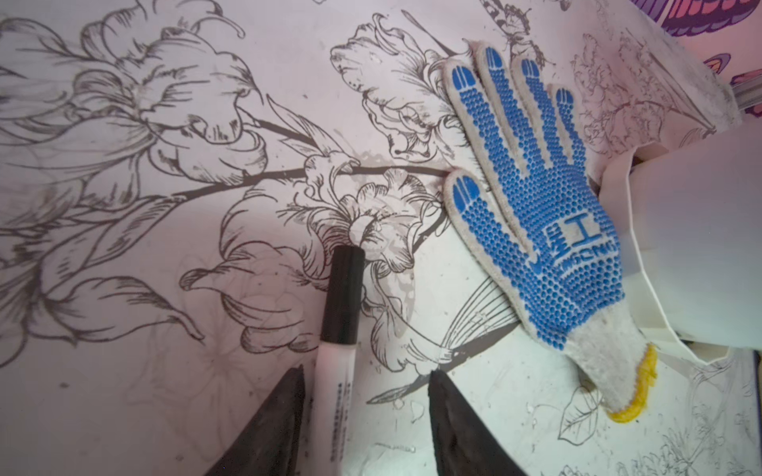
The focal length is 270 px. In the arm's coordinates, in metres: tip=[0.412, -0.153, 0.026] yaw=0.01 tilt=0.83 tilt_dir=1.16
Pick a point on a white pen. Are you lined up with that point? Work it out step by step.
White pen: at (334, 367)
Where the gripper would land if it went straight down: (349, 379)
Gap right in the picture ≈ -0.011 m
Gap up in the picture ≈ 0.007 m
Picture right, in the arm's axes = (cos(yaw), sin(yaw)) = (cos(0.01), sin(0.01)) = (1.000, 0.010)
Picture up, in the arm's axes = (-sin(yaw), cos(yaw)) = (-0.010, 1.000)
Move = gap right · picture right + gap up · picture up = -0.011 · (1.000, 0.010) + 0.007 · (-0.010, 1.000) = (-0.011, 0.007) m
Goal = tip + move = (0.412, -0.153) + (-0.011, 0.007) = (0.401, -0.146) m
Length of the move = √((-0.011)² + 0.007²) = 0.013 m
Lined up (within 0.02 m)? 0.013 < 0.02, so yes
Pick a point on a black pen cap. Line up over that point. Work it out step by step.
Black pen cap: at (345, 285)
Where the gripper would land if it went straight down: (349, 379)
Gap right in the picture ≈ -0.008 m
Gap up in the picture ≈ 0.033 m
Picture right, in the arm's axes = (cos(yaw), sin(yaw)) = (cos(0.01), sin(0.01)) = (1.000, 0.010)
Picture up, in the arm's axes = (-sin(yaw), cos(yaw)) = (-0.010, 1.000)
Move = gap right · picture right + gap up · picture up = -0.008 · (1.000, 0.010) + 0.033 · (-0.010, 1.000) = (-0.008, 0.033) m
Goal = tip + move = (0.412, -0.153) + (-0.008, 0.033) = (0.404, -0.120) m
Length of the move = √((-0.008)² + 0.033²) = 0.034 m
Lined up before the move (within 0.02 m)? 0.034 ≥ 0.02, so no
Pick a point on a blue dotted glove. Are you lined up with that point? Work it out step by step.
Blue dotted glove: at (546, 246)
Where the gripper would land if it went straight down: (349, 379)
Gap right in the picture ≈ 0.124 m
Gap up in the picture ≈ 0.059 m
Picture right, in the arm's axes = (cos(yaw), sin(yaw)) = (cos(0.01), sin(0.01)) = (1.000, 0.010)
Picture up, in the arm's axes = (-sin(yaw), cos(yaw)) = (-0.010, 1.000)
Move = gap right · picture right + gap up · picture up = 0.124 · (1.000, 0.010) + 0.059 · (-0.010, 1.000) = (0.123, 0.060) m
Goal = tip + move = (0.412, -0.153) + (0.123, 0.060) = (0.535, -0.093) m
Length of the move = √(0.123² + 0.060²) = 0.137 m
Lined up (within 0.02 m)? 0.137 ≥ 0.02, so no
